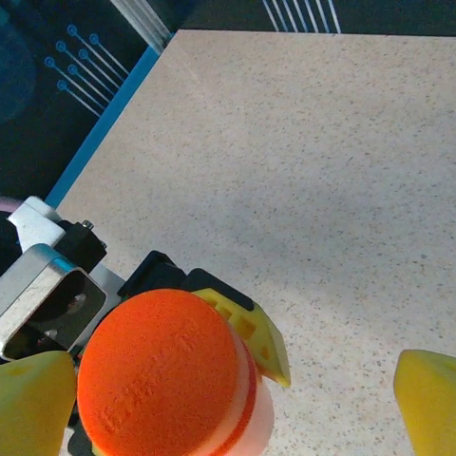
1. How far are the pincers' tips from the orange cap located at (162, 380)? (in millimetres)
roughly 21 millimetres
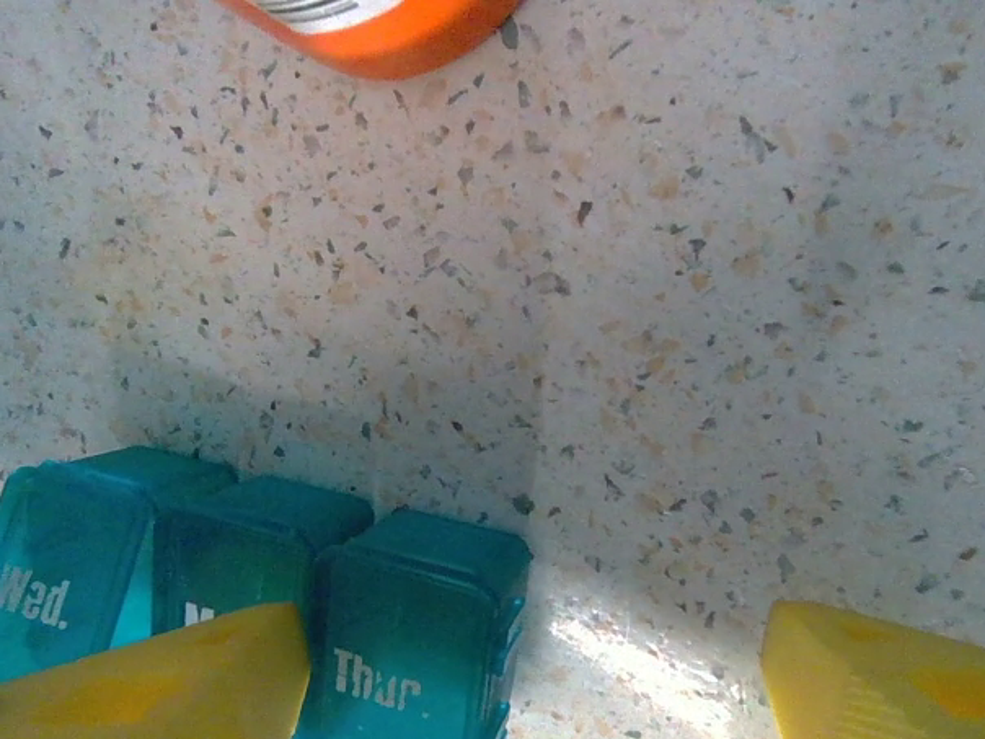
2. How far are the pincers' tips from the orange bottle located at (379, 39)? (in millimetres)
roughly 86 millimetres
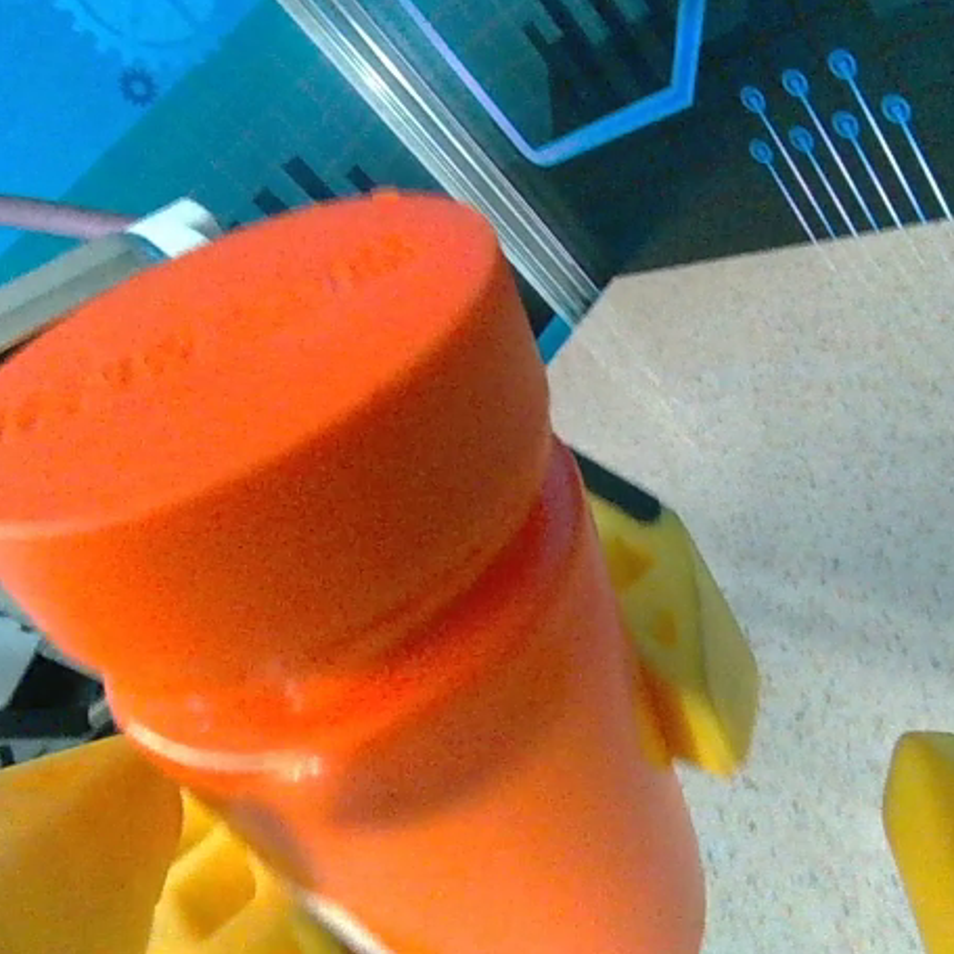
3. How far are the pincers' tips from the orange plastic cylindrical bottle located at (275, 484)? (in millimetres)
roughly 56 millimetres
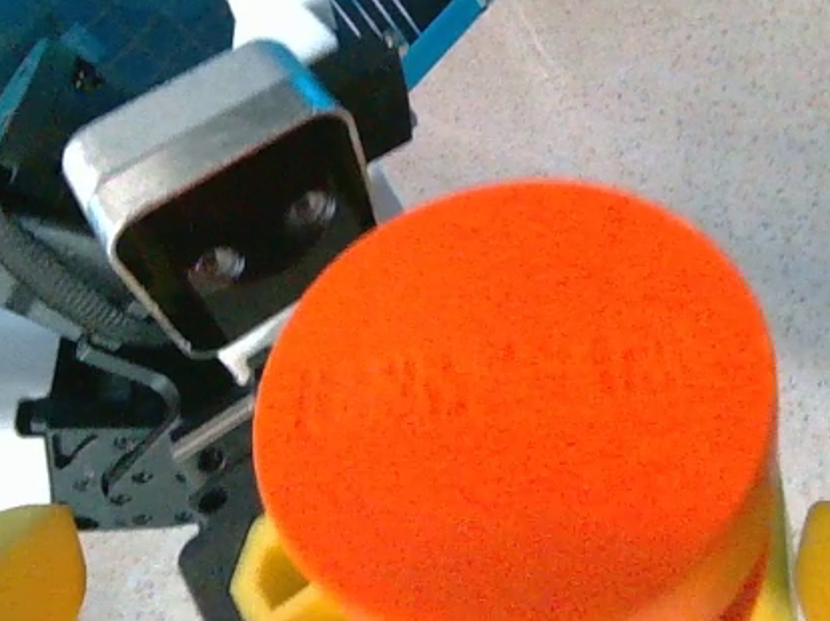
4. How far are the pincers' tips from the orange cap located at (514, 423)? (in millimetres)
roughly 32 millimetres
